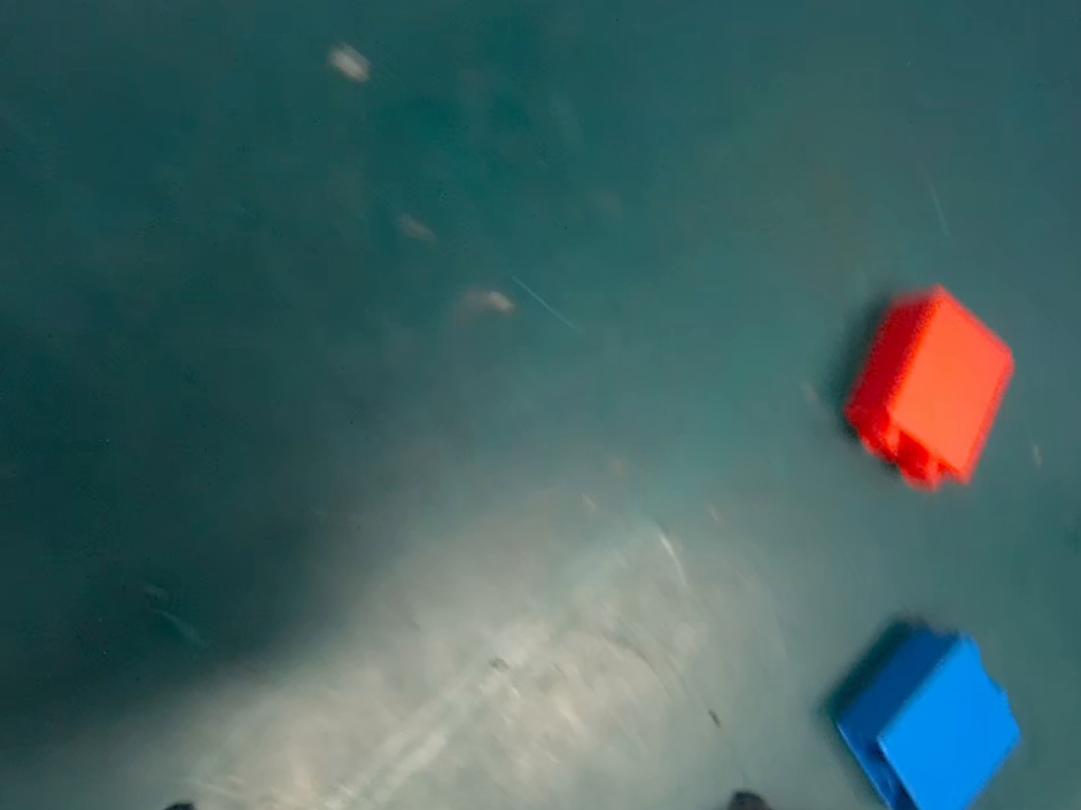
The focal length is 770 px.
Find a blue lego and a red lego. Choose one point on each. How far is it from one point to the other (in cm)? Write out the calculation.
Blue lego: at (928, 725), depth ≈ 20.0 cm
Red lego: at (928, 389), depth ≈ 20.6 cm
Difference in the image plane ≈ 8.1 cm
Depth difference = 20.6 - 20.0 = 0.6 cm
Distance = √(difference in the image plane² + depth difference²) = √(8.1² + 0.6²) = 8.1 cm
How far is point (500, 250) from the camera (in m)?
0.187
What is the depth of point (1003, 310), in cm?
23.6
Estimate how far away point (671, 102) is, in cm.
20.4
